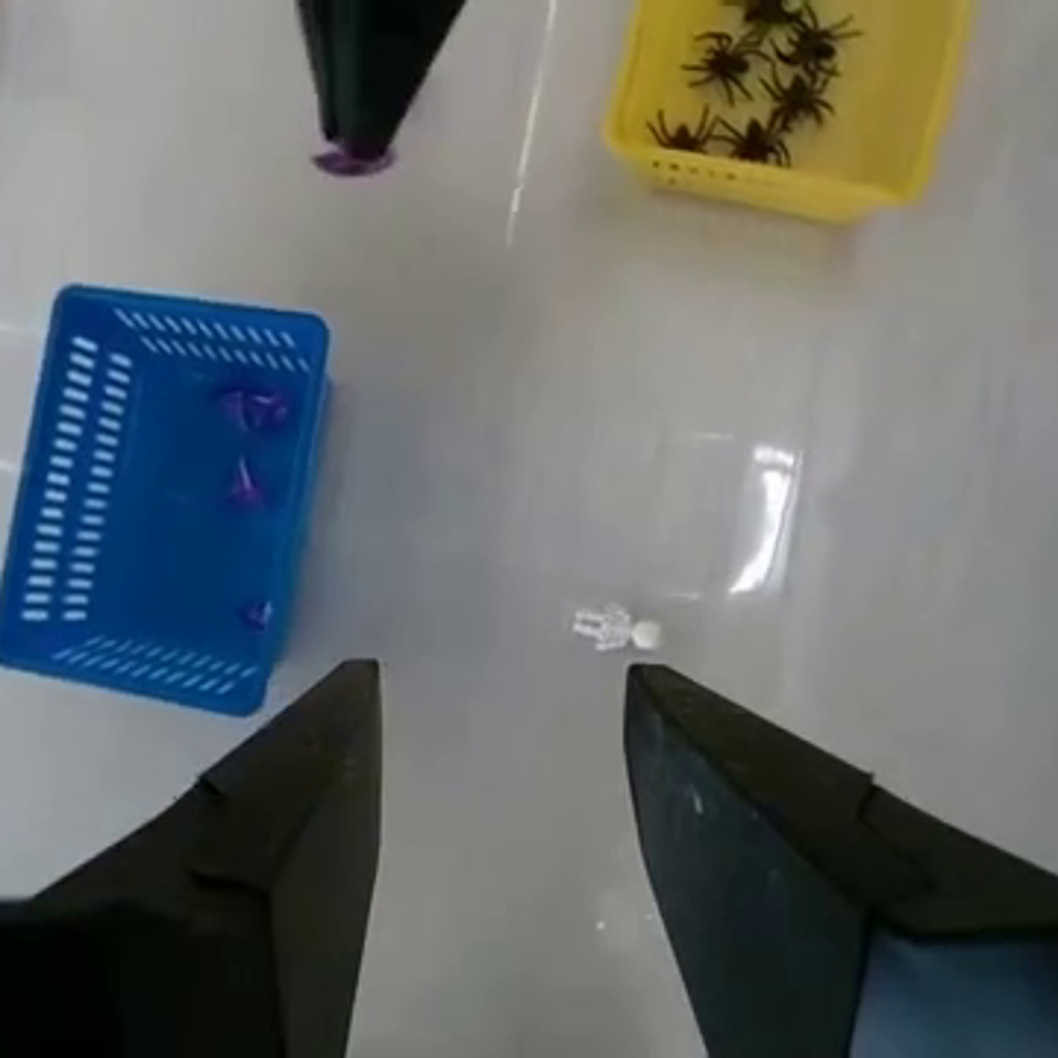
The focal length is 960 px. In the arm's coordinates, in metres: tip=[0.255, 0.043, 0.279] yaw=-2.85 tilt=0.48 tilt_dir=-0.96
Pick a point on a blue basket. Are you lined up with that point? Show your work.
Blue basket: at (171, 454)
Where the gripper would land: (565, 659)
Gap right in the image ≈ -0.169 m
Gap up in the image ≈ 0.090 m
Image right, in the arm's axes = (cos(yaw), sin(yaw)) = (cos(-2.85), sin(-2.85)) = (-0.958, -0.287)
Image up, in the arm's axes = (-sin(yaw), cos(yaw)) = (0.287, -0.958)
Move = gap right × image right + gap up × image up = -0.169 × (-0.958, -0.287) + 0.090 × (0.287, -0.958) = (0.188, -0.038) m
Goal = tip + move = (0.255, 0.043) + (0.188, -0.038) = (0.443, 0.005) m
Distance to move = √(0.188² + (-0.038)²) = 0.192 m
Lined up (within 0.02 m)? 0.192 ≥ 0.02, so no
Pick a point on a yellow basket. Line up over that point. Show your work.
Yellow basket: at (886, 142)
Where the gripper would land: (565, 659)
Gap right in the image ≈ 0.127 m
Gap up in the image ≈ 0.196 m
Image right, in the arm's axes = (cos(yaw), sin(yaw)) = (cos(-2.85), sin(-2.85)) = (-0.958, -0.287)
Image up, in the arm's axes = (-sin(yaw), cos(yaw)) = (0.287, -0.958)
Move = gap right × image right + gap up × image up = 0.127 × (-0.958, -0.287) + 0.196 × (0.287, -0.958) = (-0.065, -0.224) m
Goal = tip + move = (0.255, 0.043) + (-0.065, -0.224) = (0.190, -0.181) m
Distance to move = √((-0.065)² + (-0.224)²) = 0.233 m
Lined up to begin with (within 0.02 m)? 0.233 ≥ 0.02, so no
